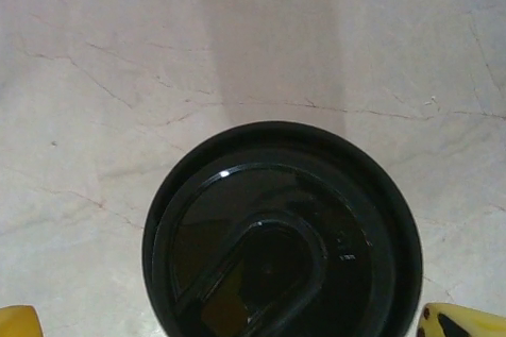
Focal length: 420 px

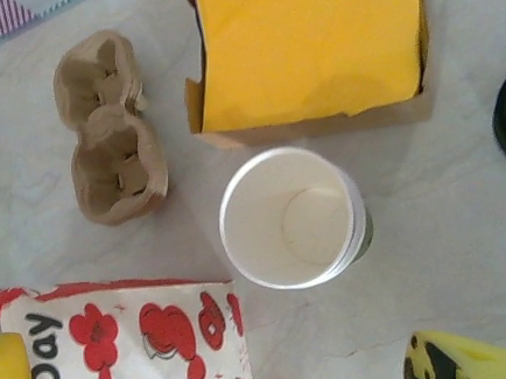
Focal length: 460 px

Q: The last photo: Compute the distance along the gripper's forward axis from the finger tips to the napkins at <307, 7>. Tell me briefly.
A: About 375 millimetres, forward only.
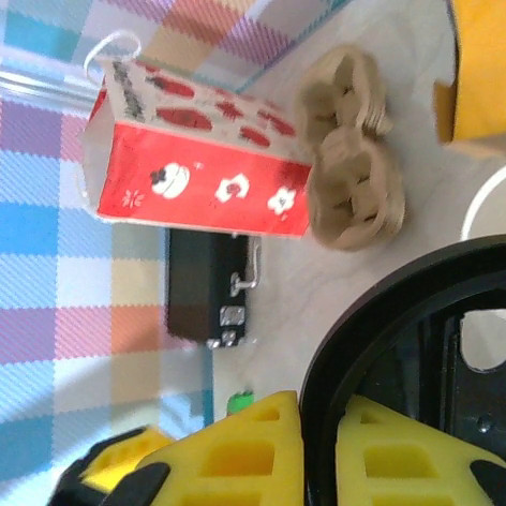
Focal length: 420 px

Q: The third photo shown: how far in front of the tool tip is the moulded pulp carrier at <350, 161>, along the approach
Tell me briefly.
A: Approximately 372 millimetres.
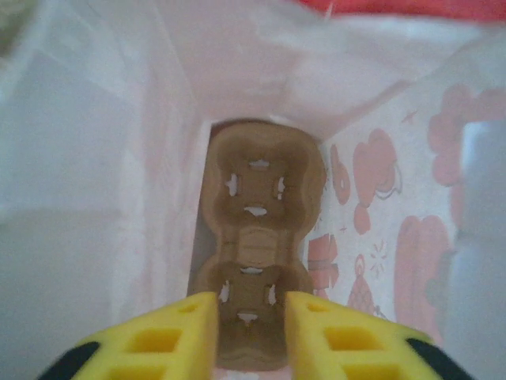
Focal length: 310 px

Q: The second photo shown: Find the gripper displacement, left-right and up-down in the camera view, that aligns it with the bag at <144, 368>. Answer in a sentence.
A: Move 43 millimetres left and 160 millimetres down.
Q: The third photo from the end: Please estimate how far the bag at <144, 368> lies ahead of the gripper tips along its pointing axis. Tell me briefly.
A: About 140 millimetres along the axis.
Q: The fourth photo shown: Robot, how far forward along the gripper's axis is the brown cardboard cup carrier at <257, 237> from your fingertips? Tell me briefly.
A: 158 millimetres in the pointing direction.
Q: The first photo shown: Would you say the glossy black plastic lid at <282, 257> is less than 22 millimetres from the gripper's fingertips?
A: nope
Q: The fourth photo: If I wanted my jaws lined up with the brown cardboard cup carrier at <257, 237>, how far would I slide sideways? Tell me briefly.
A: Best guess: 7 millimetres right.
